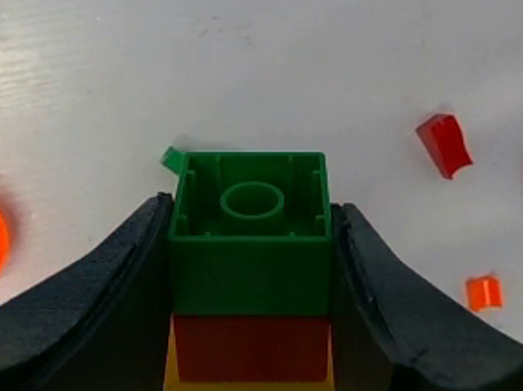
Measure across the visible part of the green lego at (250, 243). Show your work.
True size ~ 3.5 cm
Endpoints: (250, 154), (250, 314)
Apparent size = 314 - 154 = 160 px
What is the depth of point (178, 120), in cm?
34.9
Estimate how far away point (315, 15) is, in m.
0.36
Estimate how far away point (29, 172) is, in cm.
33.3
